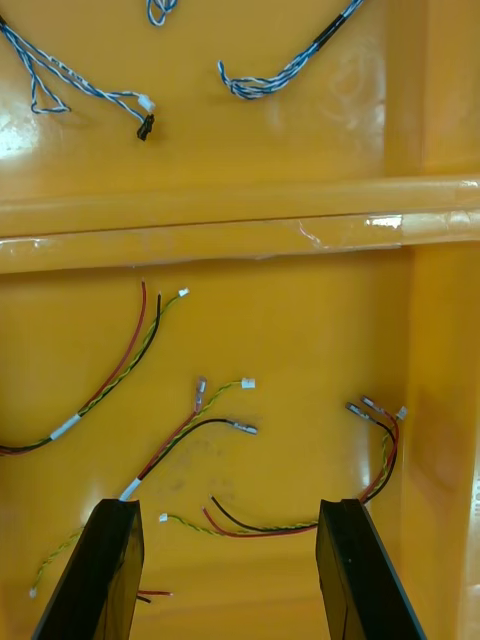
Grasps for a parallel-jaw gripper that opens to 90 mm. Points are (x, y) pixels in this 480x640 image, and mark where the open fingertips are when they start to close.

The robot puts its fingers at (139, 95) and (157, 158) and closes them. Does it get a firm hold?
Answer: No

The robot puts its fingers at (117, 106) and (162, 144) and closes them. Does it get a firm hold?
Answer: Yes

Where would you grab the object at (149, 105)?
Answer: [[116, 126], [179, 127]]

